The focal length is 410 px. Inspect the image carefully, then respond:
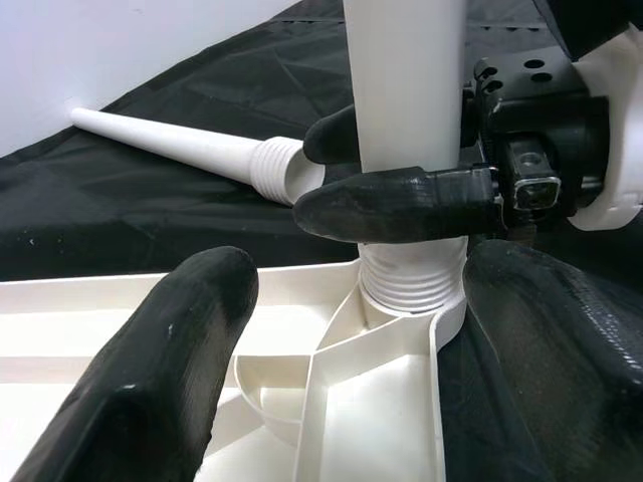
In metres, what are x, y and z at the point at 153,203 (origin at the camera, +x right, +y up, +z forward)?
(-0.134, 0.027, 0.313)

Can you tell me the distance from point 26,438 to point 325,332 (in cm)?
15.3

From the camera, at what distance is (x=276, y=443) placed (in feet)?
0.55

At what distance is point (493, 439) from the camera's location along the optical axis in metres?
0.16

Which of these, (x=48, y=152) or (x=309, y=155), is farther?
(x=48, y=152)

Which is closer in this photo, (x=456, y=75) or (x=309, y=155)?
(x=456, y=75)

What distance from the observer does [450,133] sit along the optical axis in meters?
0.14

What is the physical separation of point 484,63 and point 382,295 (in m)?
0.10

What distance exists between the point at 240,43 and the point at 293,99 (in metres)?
0.22

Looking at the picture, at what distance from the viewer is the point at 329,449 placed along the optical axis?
163 mm

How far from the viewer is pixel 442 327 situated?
0.18 meters

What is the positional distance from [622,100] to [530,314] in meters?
0.08

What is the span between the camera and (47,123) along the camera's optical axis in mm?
438

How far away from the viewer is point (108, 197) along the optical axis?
334 mm

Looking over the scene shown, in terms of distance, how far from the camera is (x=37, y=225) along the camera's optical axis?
325 millimetres

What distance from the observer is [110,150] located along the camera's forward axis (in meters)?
0.41

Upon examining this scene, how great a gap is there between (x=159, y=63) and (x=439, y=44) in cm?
49.3

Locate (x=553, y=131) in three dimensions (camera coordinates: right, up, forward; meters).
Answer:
(0.072, 0.034, 0.125)

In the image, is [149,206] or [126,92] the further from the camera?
[126,92]

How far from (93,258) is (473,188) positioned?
25.9cm

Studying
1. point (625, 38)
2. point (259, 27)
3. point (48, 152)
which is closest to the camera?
point (625, 38)

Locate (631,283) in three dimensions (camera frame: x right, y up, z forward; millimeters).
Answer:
(147, -22, 191)

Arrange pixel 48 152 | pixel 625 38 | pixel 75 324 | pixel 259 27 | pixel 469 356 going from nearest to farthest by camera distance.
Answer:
pixel 625 38 → pixel 469 356 → pixel 75 324 → pixel 48 152 → pixel 259 27
